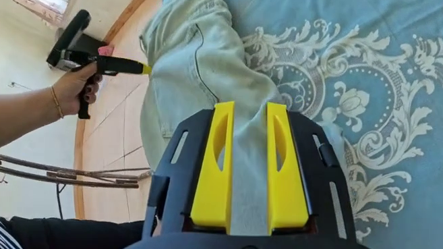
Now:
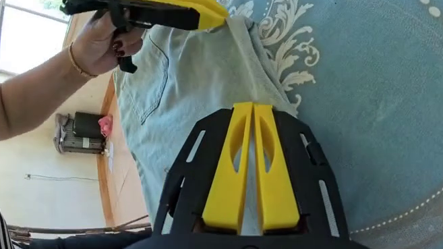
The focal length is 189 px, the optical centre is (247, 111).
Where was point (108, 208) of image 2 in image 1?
[81, 135]
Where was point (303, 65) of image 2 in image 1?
[386, 209]
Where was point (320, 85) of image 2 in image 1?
[388, 232]
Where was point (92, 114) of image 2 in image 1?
[94, 40]
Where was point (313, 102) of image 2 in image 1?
[376, 241]
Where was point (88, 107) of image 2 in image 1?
[93, 32]
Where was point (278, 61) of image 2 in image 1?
[368, 191]
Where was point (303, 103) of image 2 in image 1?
[369, 238]
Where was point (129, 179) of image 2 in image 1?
[112, 120]
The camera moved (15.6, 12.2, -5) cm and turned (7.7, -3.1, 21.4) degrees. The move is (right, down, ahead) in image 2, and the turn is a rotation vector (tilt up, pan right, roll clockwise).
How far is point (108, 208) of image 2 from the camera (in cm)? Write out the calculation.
In image 1: (81, 135)
Lens distortion: too large to triangulate
Depth by eye ≈ 310.0 cm
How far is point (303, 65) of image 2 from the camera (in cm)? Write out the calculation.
In image 1: (386, 209)
Lens distortion: too large to triangulate
Depth by eye ≈ 20.5 cm
